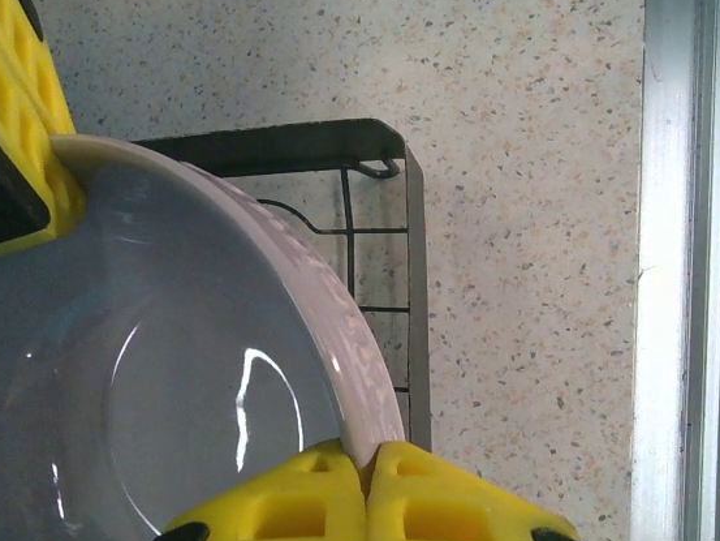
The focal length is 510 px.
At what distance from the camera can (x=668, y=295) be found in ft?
0.72

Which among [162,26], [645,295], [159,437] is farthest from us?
[162,26]

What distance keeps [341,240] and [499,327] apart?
0.09 m

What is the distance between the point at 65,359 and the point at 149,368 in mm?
29

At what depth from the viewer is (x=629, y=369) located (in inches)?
8.73

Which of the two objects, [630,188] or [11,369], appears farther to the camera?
[630,188]

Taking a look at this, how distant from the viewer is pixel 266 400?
14.5 cm

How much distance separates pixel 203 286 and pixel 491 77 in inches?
6.84

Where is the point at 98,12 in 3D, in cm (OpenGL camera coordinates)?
(-15.6, 15.3, -30.3)

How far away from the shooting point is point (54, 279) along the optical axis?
0.486ft

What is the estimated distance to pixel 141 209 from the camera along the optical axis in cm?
12.9

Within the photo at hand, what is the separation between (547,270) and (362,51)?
14.2 cm

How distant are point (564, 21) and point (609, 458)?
199mm

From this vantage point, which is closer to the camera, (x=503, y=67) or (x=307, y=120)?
(x=503, y=67)

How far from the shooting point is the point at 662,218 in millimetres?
222

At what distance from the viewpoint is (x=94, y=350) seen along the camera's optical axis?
0.16 m

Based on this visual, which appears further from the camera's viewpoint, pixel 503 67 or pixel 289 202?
pixel 289 202

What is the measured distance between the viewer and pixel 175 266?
143 mm

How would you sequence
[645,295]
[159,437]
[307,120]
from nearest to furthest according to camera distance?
[159,437], [645,295], [307,120]

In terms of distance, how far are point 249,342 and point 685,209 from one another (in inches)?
7.61

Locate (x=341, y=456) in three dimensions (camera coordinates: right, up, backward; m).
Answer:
(-0.003, -0.030, -0.081)

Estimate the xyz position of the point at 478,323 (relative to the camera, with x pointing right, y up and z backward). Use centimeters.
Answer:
(5.6, -2.5, -24.0)

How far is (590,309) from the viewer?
0.745 ft
